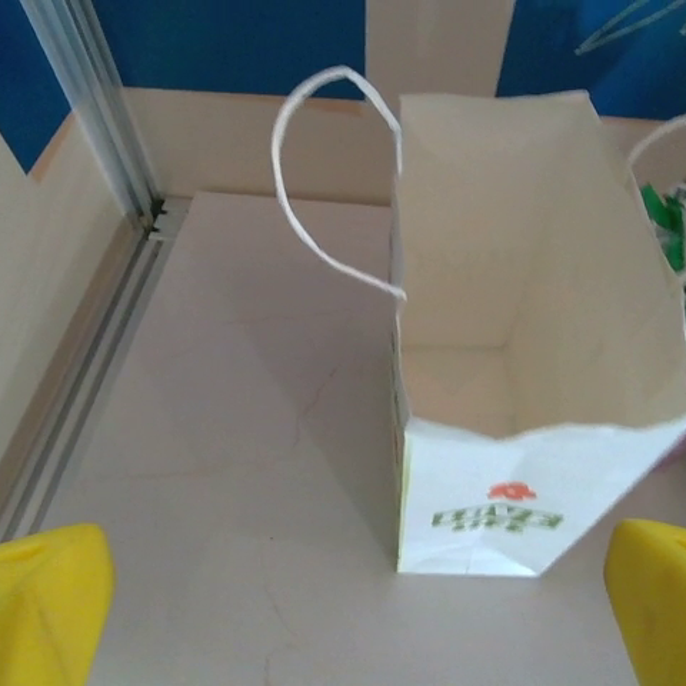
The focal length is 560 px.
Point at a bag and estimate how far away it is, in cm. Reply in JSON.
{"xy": [539, 350], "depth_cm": 42.9}
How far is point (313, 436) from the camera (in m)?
0.49
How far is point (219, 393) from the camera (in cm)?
51.7
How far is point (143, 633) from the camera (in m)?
0.41
